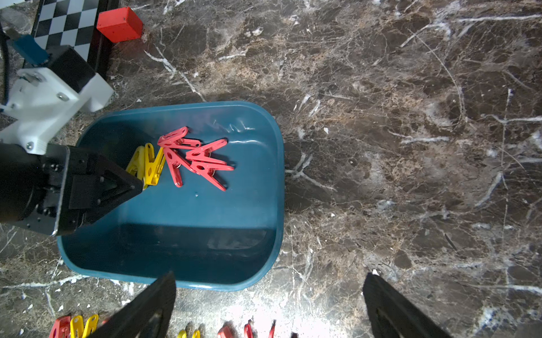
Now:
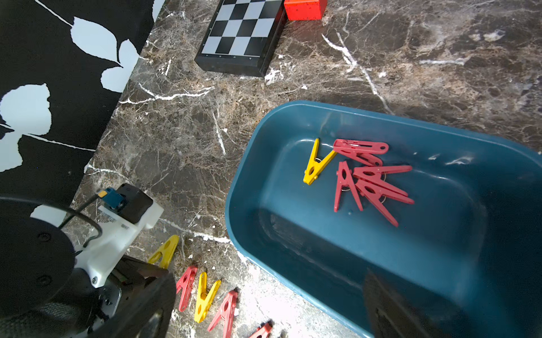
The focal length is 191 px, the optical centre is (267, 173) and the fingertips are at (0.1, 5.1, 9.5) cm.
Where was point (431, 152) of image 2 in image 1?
[226, 124]
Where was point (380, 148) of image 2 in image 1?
[182, 132]
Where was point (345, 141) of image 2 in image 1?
[164, 136]
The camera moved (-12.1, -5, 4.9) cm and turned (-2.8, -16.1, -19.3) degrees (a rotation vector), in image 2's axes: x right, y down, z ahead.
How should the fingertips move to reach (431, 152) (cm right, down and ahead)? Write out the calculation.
Match in image 1: (226, 124)
Lens distortion: small
Corrected for the turn = (226, 124) rotated by (2.8, 16.1, 19.3) degrees = (299, 113)
Disparity in x = 299 − 431 = -132 px
Pixels from centre = 299 − 267 = 32 px
Depth = (focal length × move right − pixels from centre × move ahead) ÷ disparity = (191 × (-12.1) − 32 × 4.9) ÷ (-132) = (-2311.1 − 156.8) ÷ (-132) = -2467.9 ÷ (-132) = 18.7 cm
Right of the camera = (x − centre x) × depth ÷ focal length = (431 − 267) × 18.7 ÷ 191 = 16.1 cm
Down from the camera = (y − centre y) × depth ÷ focal length = (152 − 173) × 18.7 ÷ 191 = -2.1 cm
Offset = (right, down, depth) − fingertips = (16.1, -2.1, 18.7) − (0.1, 5.1, 9.5) = (16.0, -7.2, 9.2) cm
Between the fingers? no
